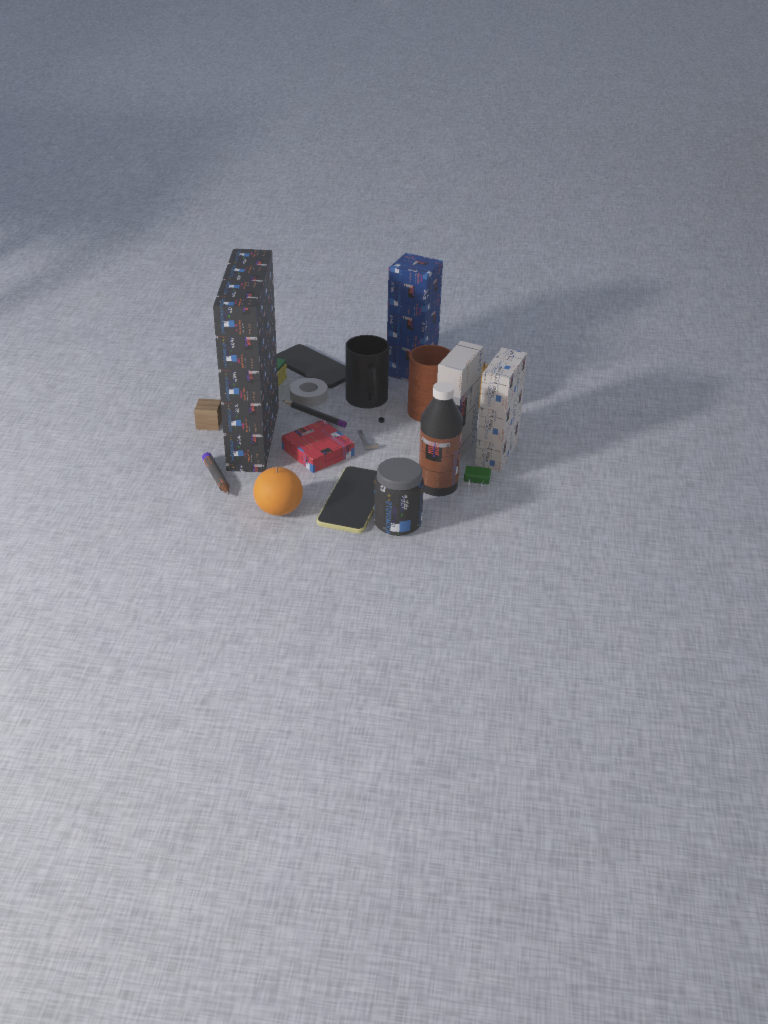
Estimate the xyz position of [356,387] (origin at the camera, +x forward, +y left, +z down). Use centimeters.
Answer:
(182.0, 4.6, -20.7)

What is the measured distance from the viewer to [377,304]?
214.9 centimetres

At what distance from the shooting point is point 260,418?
1625mm

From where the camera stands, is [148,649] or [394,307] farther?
[394,307]

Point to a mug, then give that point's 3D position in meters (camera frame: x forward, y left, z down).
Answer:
(366, 371), at (1.797, 0.029, -0.231)

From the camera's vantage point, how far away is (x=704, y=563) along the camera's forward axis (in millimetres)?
1530

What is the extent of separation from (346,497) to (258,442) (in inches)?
6.30

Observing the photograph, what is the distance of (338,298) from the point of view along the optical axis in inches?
85.30

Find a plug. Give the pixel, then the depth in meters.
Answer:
(477,475), 1.664 meters

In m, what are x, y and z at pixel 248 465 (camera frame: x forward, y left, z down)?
(1.677, 0.208, -0.071)

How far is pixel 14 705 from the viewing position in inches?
50.91

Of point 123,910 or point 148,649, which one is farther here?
point 148,649

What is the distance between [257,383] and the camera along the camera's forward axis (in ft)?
5.21

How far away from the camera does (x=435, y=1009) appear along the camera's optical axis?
100.6 cm

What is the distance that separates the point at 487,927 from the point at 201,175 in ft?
6.92

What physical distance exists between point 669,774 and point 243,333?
0.81 meters

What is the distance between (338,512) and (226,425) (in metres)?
0.22

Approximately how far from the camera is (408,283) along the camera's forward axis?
5.918 feet

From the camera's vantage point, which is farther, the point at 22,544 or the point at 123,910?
the point at 22,544
